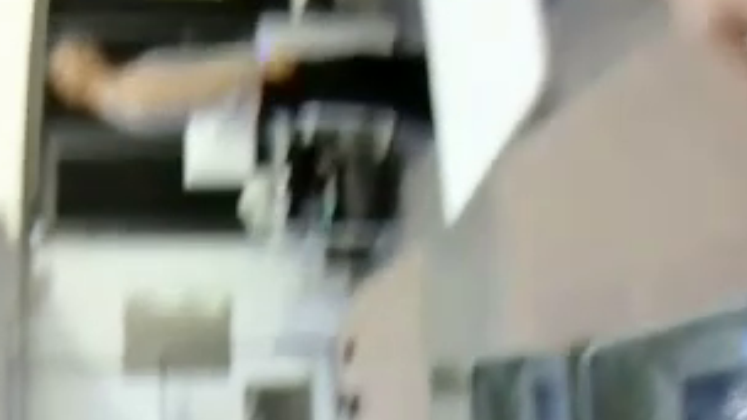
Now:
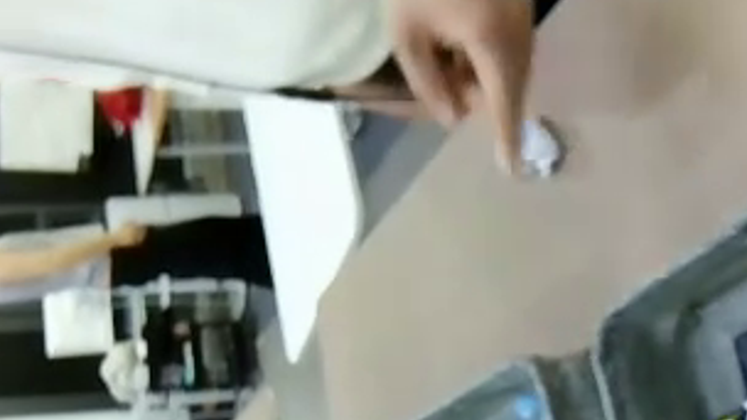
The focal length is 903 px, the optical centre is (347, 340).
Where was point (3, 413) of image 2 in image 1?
[136, 241]
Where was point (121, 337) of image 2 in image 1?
[262, 170]
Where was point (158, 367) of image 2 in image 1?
[297, 200]
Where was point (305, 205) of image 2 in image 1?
[479, 61]
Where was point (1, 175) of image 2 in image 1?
out of view
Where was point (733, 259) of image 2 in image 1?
out of view
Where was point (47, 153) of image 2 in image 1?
out of view
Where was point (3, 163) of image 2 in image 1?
out of view
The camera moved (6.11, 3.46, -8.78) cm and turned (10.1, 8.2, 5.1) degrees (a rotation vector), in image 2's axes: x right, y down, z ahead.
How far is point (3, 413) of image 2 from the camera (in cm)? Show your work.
Match in image 1: (136, 241)
Lens distortion: too large to triangulate
Estimated depth ≈ 638.8 cm
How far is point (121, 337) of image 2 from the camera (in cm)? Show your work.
Match in image 1: (262, 170)
Lens distortion: small
Without the rotation = (262, 170) rotated by (-10.1, -8.2, -5.1) degrees = (123, 343)
Shift in y = 343 - 337 = 6 px, too small to triangulate
Estimated depth ≈ 539.2 cm
